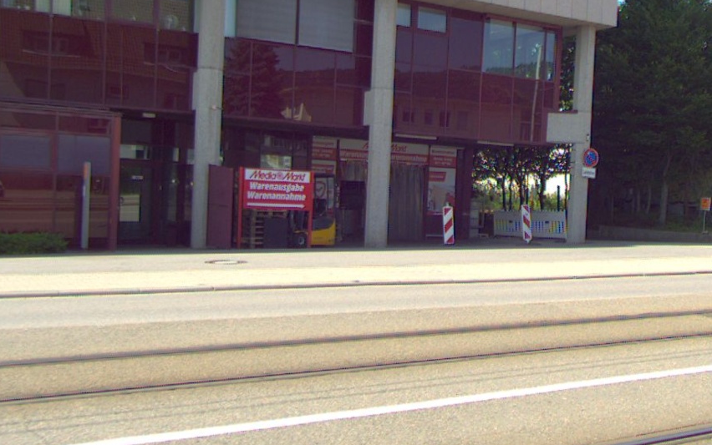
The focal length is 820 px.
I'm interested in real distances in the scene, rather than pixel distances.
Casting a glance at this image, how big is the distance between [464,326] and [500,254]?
30.1ft

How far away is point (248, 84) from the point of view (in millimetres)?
22290

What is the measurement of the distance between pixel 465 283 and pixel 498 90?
15114mm

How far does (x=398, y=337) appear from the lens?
278 inches

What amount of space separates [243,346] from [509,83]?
834 inches

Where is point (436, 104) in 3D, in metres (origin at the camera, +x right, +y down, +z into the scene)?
(2.48, -3.48, 25.00)

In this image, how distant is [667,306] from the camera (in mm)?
9095

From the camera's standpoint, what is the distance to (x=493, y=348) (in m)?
6.61

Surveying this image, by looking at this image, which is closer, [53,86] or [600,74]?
[53,86]

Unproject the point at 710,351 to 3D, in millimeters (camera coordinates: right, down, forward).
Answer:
(2920, 1023, 6604)

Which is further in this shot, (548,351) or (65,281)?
(65,281)

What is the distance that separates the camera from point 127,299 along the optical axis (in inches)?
383

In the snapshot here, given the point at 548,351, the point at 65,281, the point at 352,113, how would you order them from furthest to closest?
the point at 352,113 > the point at 65,281 > the point at 548,351

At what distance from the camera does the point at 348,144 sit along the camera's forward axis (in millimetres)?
29291

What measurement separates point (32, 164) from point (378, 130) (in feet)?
30.1

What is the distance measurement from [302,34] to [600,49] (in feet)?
42.8

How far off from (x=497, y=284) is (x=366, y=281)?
1.93m

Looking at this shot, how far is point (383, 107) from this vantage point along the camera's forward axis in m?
23.2

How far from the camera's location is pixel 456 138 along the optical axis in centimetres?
2988

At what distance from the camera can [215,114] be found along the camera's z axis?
21276 mm

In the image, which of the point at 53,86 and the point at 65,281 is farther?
the point at 53,86

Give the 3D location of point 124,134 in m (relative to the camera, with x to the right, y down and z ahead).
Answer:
(-6.25, -2.30, 22.80)

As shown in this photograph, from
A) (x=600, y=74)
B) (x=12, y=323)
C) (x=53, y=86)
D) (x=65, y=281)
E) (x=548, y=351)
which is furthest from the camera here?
(x=600, y=74)
